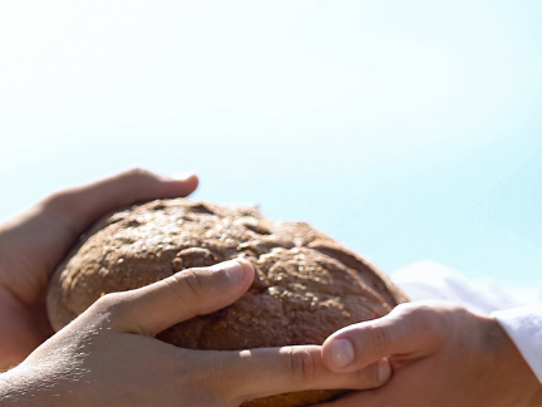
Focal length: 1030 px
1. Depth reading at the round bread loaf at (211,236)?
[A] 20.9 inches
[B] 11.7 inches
[A]
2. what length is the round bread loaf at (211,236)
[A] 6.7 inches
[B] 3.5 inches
[A]
